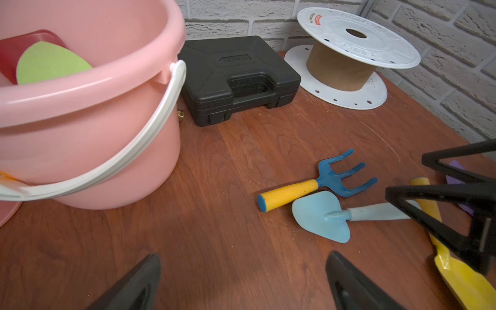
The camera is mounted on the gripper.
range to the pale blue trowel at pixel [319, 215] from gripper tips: 0.197 m
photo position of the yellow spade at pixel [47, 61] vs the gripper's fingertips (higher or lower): higher
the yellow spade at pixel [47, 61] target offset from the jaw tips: 0.211 m left, then 0.092 m up, then 0.149 m forward
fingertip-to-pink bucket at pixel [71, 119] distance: 0.122 m
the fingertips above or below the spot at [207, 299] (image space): above
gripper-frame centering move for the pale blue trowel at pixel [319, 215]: 0.111 m right, then 0.097 m down
